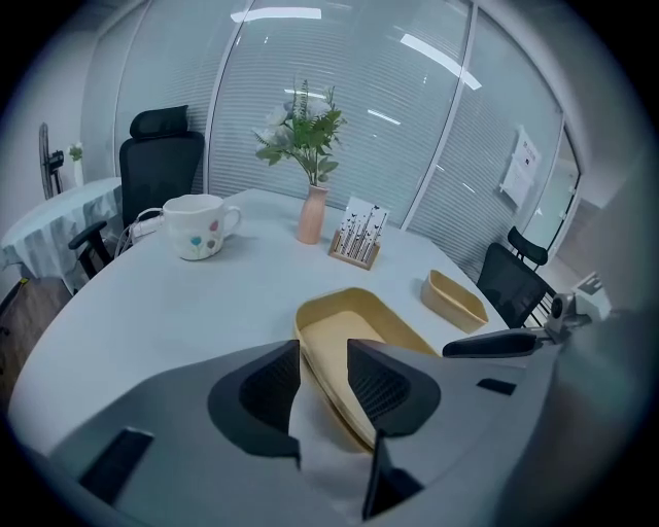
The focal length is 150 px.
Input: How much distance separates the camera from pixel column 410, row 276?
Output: It's about 372 mm away.
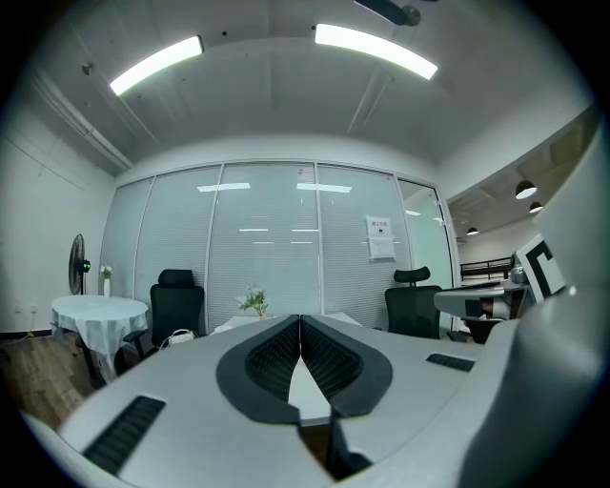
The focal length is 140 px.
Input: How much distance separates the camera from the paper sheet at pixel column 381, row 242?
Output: It's about 1438 mm away.
